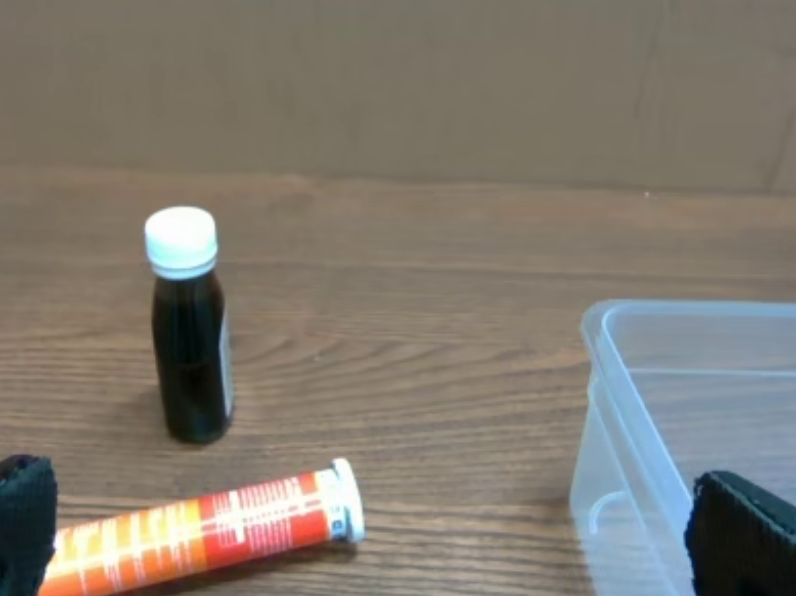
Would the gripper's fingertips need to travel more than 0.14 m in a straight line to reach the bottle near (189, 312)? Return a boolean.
true
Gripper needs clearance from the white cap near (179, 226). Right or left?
right
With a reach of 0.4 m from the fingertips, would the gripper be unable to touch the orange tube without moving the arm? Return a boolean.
false
